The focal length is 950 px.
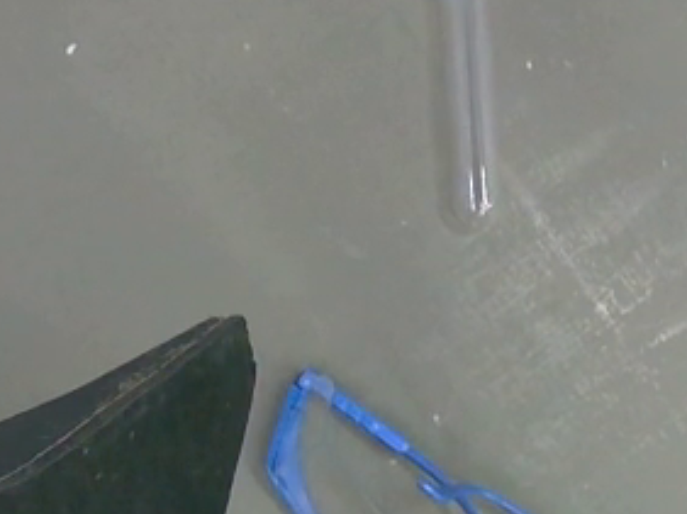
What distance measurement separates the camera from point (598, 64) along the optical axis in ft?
1.23

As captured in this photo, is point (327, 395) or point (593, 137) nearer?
point (327, 395)

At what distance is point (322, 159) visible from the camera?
35.7cm

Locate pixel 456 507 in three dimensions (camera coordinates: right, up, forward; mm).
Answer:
(41, -90, 342)

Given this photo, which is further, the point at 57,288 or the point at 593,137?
the point at 593,137

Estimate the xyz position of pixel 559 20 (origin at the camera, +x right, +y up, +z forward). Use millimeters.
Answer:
(87, 96, 375)

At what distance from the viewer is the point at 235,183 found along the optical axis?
0.35m

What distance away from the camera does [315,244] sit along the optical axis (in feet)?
1.16

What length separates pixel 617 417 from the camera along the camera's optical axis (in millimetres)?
353

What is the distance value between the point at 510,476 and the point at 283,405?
0.09 metres

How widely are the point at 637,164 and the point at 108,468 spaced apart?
303 mm

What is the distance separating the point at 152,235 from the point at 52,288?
36 millimetres

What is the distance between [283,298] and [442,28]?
0.12 m

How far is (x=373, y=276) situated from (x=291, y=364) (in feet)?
0.14

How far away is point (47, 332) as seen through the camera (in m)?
0.34

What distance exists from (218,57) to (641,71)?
0.549ft

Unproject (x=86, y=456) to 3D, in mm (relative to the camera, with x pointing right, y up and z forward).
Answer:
(-25, -20, 102)

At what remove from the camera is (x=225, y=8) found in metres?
0.36

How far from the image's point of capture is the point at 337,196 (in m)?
0.36

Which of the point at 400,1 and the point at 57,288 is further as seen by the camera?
the point at 400,1

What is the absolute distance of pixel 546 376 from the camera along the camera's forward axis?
1.156 feet
